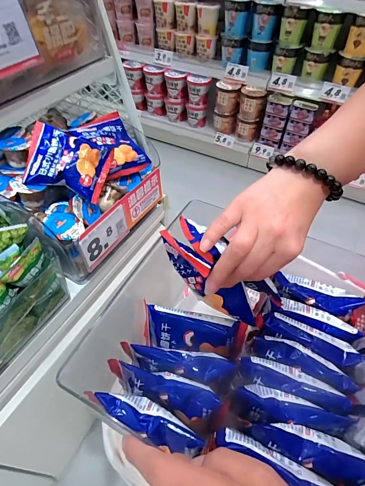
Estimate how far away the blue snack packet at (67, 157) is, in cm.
41.6
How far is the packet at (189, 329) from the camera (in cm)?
32.4
